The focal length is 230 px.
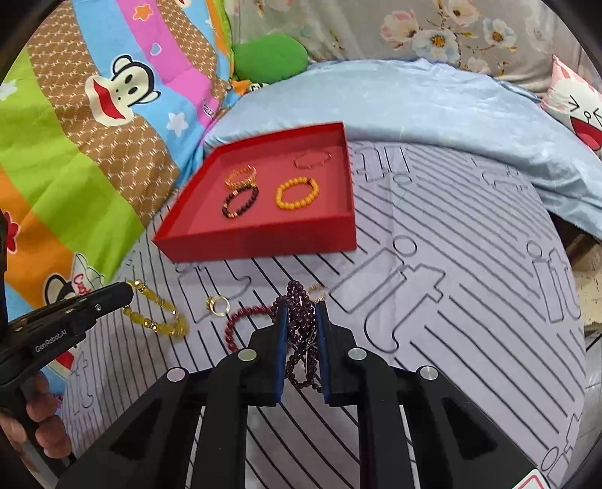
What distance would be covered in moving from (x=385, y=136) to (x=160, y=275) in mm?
416

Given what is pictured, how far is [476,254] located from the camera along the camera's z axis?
19.2 centimetres

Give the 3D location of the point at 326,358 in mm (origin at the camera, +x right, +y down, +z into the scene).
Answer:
(8, 37, 76)

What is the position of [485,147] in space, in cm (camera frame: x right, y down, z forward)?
(31.7, -18.3, 27.9)

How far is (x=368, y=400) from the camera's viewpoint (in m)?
0.05

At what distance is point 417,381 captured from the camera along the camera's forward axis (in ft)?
0.20

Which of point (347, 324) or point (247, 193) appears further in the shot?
point (247, 193)

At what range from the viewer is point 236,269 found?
9.97 inches

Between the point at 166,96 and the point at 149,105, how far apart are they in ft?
0.18

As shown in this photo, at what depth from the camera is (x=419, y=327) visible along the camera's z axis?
0.17 m

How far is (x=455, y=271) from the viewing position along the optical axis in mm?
189

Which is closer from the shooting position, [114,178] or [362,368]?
[362,368]

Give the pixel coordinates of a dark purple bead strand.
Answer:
(299, 339)

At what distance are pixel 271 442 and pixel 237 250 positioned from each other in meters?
0.19

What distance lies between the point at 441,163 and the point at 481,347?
0.27 meters

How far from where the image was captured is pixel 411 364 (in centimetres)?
15.3

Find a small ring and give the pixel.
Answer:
[218,304]

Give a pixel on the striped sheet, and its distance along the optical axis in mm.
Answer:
(470, 263), 188 mm

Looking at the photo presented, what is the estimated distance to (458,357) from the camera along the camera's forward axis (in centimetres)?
14.3

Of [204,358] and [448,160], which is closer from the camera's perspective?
[204,358]

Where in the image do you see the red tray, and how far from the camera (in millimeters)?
[263,239], 226 millimeters
